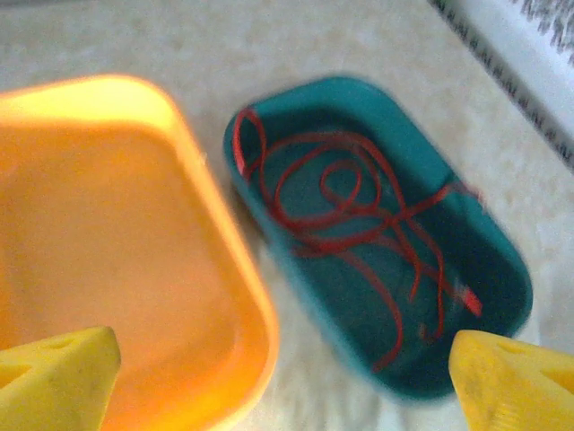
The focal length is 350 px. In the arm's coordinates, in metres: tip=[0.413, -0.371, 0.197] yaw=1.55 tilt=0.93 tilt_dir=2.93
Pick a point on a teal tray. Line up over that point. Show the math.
Teal tray: pixel (350, 312)
Spot straight below the gripper: (221, 373)
Error right in the picture ≈ 0.099 m
Error up in the picture ≈ 0.048 m
Picture right, in the arm's axes = (cos(yaw), sin(yaw)) = (cos(1.55), sin(1.55)) = (0.021, 1.000)
Picture up, in the arm's axes = (-sin(yaw), cos(yaw)) = (-1.000, 0.021)
Move = error right × picture right + error up × picture up = 0.099 × (0.021, 1.000) + 0.048 × (-1.000, 0.021) = (-0.046, 0.100) m
New position = tip + move = (0.413, -0.371) + (-0.046, 0.100) = (0.367, -0.271) m
Distance to move = √((-0.046)² + 0.100²) = 0.110 m
Already lined up (within 0.02 m)? 0.110 ≥ 0.02, so no
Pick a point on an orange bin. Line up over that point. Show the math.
Orange bin: pixel (120, 237)
Spot straight below the gripper: (221, 373)
Error right in the picture ≈ -0.084 m
Error up in the picture ≈ 0.094 m
Picture right, in the arm's axes = (cos(yaw), sin(yaw)) = (cos(1.55), sin(1.55)) = (0.021, 1.000)
Picture up, in the arm's axes = (-sin(yaw), cos(yaw)) = (-1.000, 0.021)
Move = error right × picture right + error up × picture up = -0.084 × (0.021, 1.000) + 0.094 × (-1.000, 0.021) = (-0.096, -0.082) m
New position = tip + move = (0.413, -0.371) + (-0.096, -0.082) = (0.317, -0.453) m
Distance to move = √((-0.096)² + (-0.082)²) = 0.126 m
Already lined up (within 0.02 m)? 0.126 ≥ 0.02, so no
